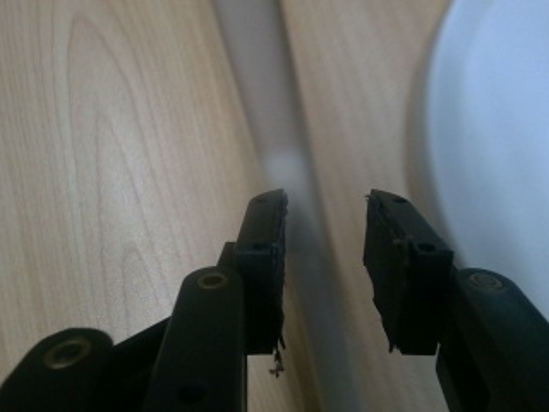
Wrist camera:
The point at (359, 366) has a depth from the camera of 5.0 inches.
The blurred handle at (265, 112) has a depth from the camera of 5.4 inches.
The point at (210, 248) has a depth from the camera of 5.2 inches.
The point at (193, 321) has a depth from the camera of 2.4 inches.
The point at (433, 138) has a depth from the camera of 4.9 inches.
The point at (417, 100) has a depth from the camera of 5.3 inches.
